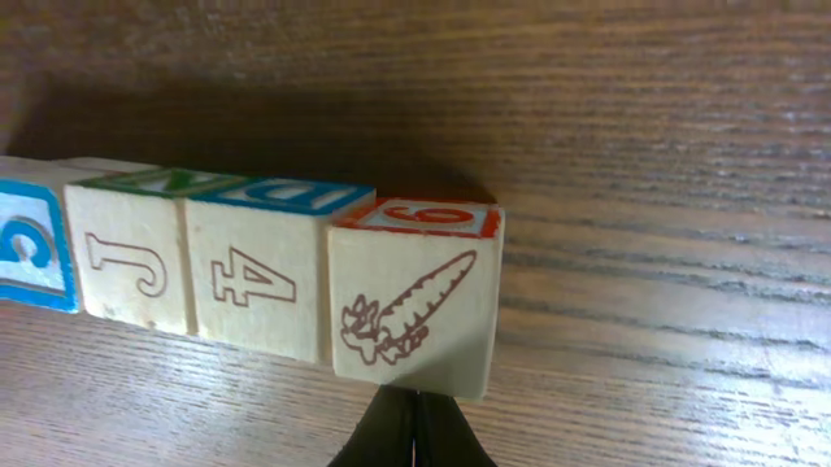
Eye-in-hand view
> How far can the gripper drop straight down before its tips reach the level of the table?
1.8 centimetres
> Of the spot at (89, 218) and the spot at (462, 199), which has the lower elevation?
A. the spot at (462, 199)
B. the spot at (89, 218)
A.
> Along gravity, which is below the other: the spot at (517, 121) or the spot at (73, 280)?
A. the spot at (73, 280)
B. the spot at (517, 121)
B.
